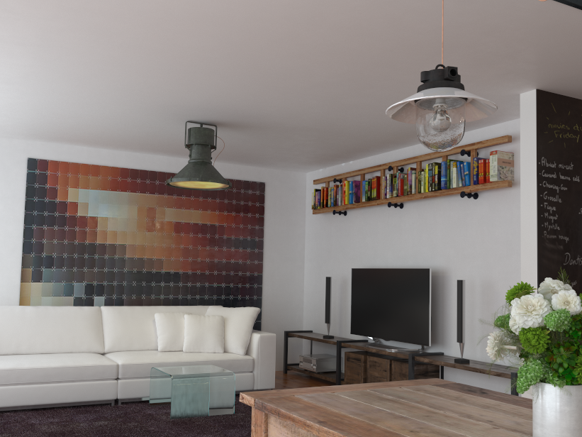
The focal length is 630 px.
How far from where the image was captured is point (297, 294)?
7958 millimetres

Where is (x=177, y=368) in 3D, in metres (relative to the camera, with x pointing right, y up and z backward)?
(-0.97, -1.28, -5.34)

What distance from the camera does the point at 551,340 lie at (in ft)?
5.51

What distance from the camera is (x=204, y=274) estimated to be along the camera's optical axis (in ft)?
24.1

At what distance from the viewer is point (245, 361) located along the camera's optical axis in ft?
19.6

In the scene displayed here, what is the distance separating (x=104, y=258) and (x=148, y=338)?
1204 millimetres

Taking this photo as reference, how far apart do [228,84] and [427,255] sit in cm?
270

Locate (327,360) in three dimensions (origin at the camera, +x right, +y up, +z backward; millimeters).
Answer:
(405, -1587, -7042)

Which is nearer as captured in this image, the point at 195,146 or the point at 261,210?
the point at 195,146

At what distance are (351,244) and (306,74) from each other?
327 centimetres

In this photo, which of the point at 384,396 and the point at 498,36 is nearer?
the point at 384,396

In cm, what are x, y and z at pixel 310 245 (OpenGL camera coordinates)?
(25, -34, -793)

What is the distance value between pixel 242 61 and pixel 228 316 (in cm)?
309

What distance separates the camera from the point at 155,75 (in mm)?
4282

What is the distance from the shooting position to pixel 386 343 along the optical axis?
6.50 meters

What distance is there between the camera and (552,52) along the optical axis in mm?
3725

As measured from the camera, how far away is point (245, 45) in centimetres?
370

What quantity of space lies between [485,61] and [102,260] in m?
4.56

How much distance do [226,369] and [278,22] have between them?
3.10m

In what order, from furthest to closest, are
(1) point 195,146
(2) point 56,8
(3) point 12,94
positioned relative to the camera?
(1) point 195,146, (3) point 12,94, (2) point 56,8

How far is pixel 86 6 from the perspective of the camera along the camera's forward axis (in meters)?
3.20

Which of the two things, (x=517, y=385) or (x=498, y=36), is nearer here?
(x=517, y=385)

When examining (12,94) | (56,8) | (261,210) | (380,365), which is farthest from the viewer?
(261,210)
